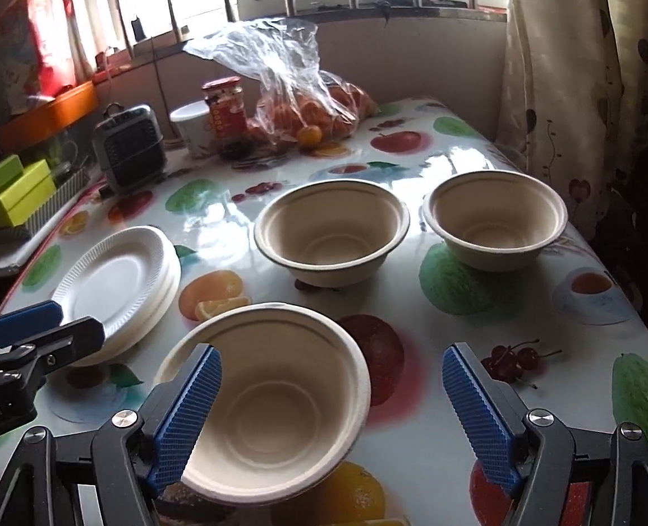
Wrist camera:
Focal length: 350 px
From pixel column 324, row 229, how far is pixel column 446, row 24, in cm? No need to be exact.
63 cm
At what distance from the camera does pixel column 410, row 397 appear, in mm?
211 mm from the camera.
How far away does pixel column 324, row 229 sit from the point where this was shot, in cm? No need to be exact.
Roughly 34 cm.
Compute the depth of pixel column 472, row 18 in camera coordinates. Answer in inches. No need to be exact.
Roughly 23 in from the viewpoint.
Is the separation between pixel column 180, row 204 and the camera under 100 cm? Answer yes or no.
yes
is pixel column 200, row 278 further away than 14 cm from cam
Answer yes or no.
yes
